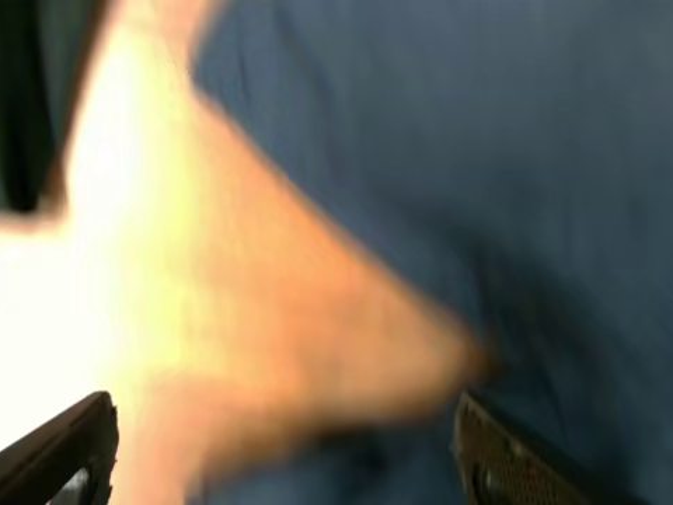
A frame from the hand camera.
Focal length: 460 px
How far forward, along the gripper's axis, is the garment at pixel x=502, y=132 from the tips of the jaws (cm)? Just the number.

14.3

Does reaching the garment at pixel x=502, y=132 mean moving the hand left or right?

right

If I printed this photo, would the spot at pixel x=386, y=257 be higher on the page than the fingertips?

yes

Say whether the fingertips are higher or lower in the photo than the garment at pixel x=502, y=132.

lower

